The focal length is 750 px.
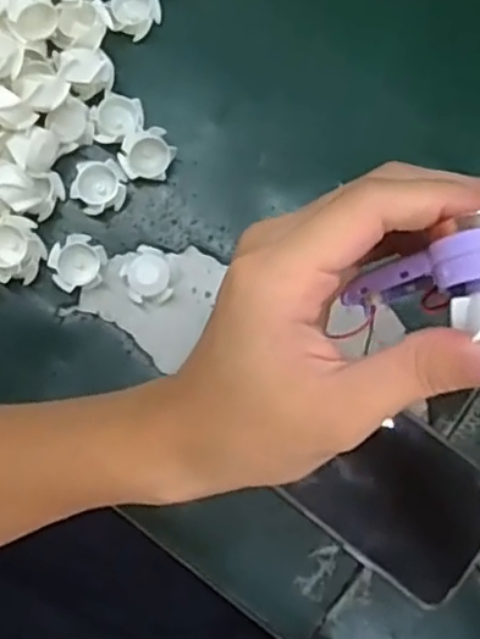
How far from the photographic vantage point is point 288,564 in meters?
0.441

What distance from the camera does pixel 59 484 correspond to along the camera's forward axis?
31.5cm

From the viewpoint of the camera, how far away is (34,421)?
313mm

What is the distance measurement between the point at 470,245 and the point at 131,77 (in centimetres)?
29.2

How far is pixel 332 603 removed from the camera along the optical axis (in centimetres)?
43.7

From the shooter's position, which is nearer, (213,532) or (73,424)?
(73,424)

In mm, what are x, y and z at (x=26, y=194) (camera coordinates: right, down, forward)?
(-119, -70, 409)

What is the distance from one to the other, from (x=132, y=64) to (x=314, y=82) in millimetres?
113

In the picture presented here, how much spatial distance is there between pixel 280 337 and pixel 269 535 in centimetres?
24.5

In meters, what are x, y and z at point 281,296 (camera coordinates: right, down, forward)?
(0.012, -0.008, 0.225)

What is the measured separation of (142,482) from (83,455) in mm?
32

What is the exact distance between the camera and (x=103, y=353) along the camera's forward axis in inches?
17.72

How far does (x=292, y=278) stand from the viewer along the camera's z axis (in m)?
0.224

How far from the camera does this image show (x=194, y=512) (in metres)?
0.453

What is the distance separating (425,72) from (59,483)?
315 mm

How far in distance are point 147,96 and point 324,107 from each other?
4.28 inches

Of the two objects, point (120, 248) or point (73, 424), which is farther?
point (120, 248)

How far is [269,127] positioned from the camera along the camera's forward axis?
45.0 cm

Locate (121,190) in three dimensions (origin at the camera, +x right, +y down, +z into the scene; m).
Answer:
(-0.070, -0.077, 0.436)

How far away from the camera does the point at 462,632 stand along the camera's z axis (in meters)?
0.440
